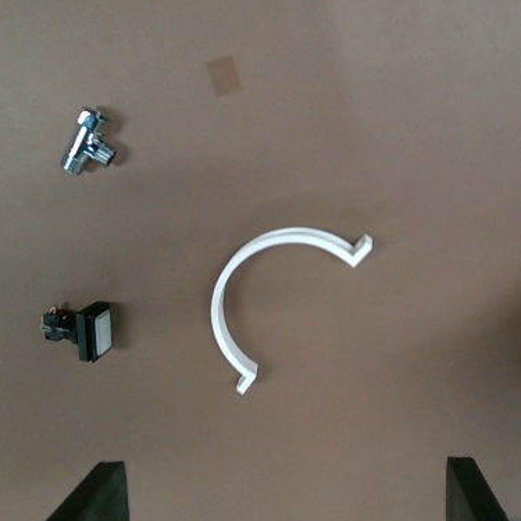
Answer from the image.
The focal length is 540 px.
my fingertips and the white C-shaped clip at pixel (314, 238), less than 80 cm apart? Yes
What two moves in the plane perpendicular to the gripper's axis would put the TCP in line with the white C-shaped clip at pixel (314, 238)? Right: 0.1 cm; up: 5.8 cm
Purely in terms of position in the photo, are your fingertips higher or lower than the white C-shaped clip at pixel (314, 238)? Lower
